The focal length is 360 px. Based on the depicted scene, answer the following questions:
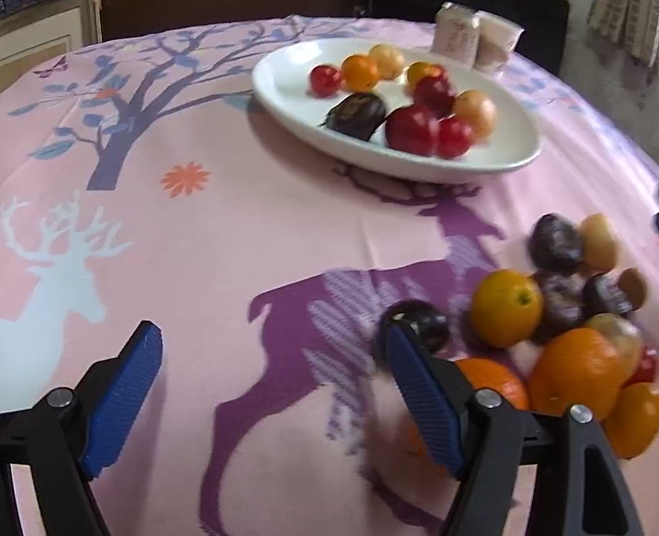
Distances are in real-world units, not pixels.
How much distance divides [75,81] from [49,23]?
770 mm

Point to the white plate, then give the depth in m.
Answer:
(395, 155), 0.190 m

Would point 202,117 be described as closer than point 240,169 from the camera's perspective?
No

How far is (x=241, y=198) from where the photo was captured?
206mm

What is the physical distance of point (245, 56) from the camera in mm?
357

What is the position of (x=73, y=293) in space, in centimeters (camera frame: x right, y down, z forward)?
(-12.9, 1.6, 14.7)

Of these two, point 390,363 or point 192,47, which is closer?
point 390,363

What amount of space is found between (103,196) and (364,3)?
1.157 meters

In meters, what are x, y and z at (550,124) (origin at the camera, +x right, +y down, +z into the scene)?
(0.268, -0.157, 0.336)

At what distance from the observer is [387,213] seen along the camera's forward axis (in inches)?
8.34

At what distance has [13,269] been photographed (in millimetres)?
142

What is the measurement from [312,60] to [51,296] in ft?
1.041

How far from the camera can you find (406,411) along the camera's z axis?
0.140m

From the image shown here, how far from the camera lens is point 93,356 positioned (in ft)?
0.426

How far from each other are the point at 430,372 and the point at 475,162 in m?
0.214

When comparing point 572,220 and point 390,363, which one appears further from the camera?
point 572,220

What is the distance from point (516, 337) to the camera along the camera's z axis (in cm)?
14.4

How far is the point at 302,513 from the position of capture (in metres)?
0.109
